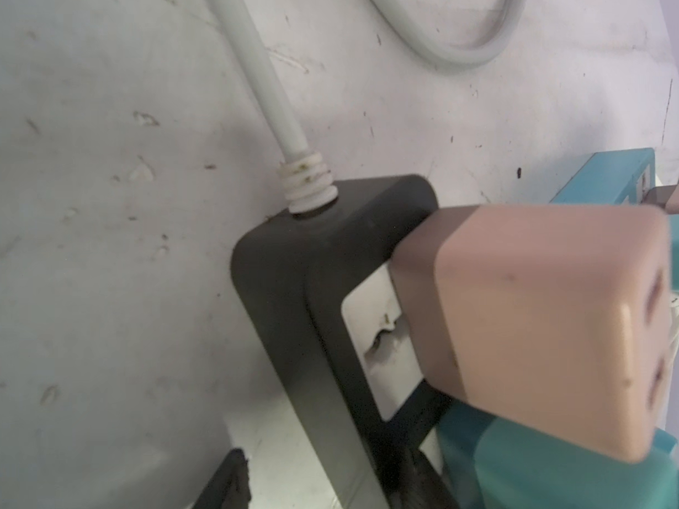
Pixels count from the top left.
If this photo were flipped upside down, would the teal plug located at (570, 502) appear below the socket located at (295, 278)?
no
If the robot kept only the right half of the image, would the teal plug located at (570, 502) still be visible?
yes
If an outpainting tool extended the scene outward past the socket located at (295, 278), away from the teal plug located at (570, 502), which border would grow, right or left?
left
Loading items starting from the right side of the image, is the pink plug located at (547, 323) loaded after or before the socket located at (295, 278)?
before
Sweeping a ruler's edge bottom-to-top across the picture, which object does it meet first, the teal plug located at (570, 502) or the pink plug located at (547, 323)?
the teal plug
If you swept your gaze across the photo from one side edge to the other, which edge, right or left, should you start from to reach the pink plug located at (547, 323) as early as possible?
right
